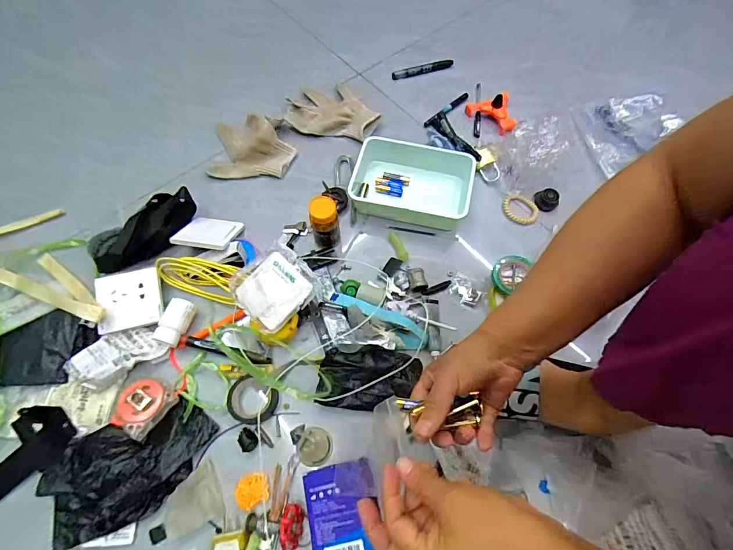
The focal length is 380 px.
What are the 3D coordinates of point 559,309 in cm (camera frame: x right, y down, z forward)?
(17.2, 3.1, 33.5)

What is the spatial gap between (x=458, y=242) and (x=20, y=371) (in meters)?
0.69

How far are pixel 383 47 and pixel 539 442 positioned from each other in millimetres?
1146

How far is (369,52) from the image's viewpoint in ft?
3.78

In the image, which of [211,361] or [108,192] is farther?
[108,192]

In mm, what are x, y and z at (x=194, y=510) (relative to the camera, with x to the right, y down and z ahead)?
(-218, 298, 476)

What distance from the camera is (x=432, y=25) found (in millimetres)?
1162

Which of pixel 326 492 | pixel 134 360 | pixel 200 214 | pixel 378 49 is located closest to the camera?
pixel 326 492

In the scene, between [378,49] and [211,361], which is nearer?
[211,361]

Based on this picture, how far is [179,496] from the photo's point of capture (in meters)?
0.48

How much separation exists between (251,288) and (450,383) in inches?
12.95

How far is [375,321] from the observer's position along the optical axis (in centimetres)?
54.6

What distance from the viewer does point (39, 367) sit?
54.0 centimetres

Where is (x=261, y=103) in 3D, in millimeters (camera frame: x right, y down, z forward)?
(-224, -364, 799)

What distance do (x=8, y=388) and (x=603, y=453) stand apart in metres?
0.81

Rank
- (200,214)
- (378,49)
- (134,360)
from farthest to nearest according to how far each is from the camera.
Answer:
1. (378,49)
2. (200,214)
3. (134,360)

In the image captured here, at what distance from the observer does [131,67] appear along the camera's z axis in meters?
0.82

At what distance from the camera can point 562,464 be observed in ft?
1.54

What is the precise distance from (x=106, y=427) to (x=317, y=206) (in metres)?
0.42

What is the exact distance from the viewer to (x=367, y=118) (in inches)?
30.16

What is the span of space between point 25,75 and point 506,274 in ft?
3.63

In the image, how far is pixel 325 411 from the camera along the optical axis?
1.752 feet

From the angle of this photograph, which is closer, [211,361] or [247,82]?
[211,361]
